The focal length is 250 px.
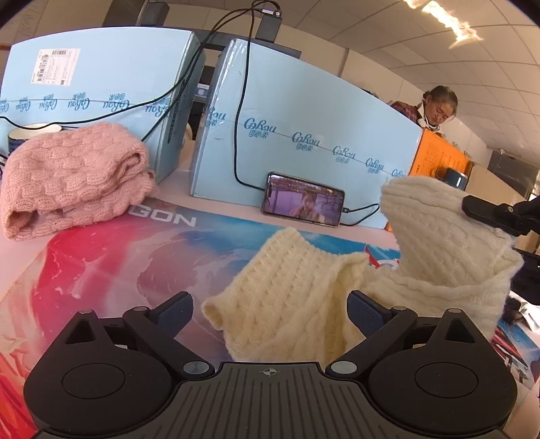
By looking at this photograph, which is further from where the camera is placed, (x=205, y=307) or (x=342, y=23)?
(x=342, y=23)

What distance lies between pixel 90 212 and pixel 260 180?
11.49 inches

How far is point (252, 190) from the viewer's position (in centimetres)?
45.2

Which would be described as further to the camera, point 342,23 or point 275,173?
point 342,23

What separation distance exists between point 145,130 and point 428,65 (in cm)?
416.8

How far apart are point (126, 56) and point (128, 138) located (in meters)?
0.197

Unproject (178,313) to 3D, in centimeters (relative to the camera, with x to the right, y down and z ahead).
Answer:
(-4.6, 4.0, 11.4)

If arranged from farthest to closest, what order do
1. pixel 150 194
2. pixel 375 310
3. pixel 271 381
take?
1. pixel 150 194
2. pixel 375 310
3. pixel 271 381

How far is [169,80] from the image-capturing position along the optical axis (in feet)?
1.085

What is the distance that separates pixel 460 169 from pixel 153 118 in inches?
30.23

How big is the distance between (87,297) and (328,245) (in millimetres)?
349

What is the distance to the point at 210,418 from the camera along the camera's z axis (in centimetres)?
4.2

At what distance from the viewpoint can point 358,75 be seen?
11.856 feet

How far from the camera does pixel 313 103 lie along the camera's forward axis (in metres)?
0.406

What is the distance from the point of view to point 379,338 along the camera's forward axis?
0.243ft

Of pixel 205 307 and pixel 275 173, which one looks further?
pixel 275 173

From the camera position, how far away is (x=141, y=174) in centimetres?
28.1

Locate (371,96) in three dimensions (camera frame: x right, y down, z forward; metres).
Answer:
(0.202, -0.277, 0.429)

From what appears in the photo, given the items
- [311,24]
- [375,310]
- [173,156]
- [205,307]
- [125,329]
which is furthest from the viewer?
[311,24]

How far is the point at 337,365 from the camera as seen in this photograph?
0.203 feet

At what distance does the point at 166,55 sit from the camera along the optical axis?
309 millimetres

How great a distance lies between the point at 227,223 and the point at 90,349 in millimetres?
316

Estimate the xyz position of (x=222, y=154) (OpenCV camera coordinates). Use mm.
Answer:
(-83, -132, 404)
